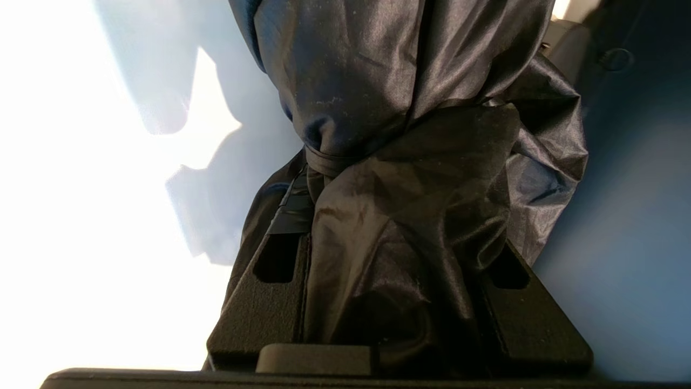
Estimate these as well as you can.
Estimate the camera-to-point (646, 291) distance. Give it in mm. 367mm
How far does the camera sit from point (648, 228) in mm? 349mm
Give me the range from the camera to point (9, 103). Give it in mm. 197mm
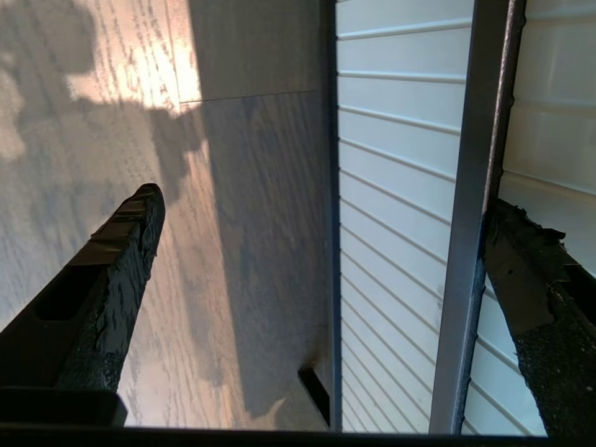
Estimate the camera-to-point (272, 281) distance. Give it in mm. 419mm
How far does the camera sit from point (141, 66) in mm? 308mm
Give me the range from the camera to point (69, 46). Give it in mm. 287mm
